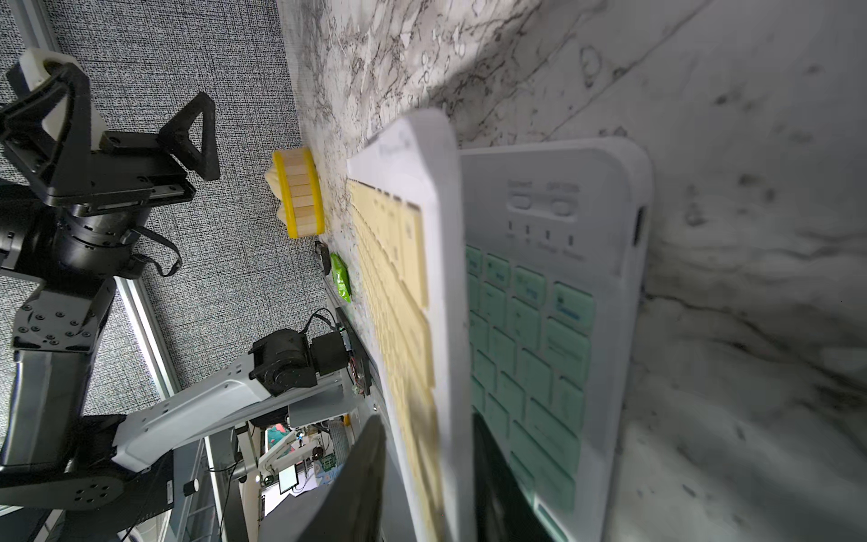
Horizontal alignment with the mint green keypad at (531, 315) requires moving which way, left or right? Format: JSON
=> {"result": "right"}
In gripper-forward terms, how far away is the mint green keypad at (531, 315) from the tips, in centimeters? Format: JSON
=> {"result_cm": 3.4}
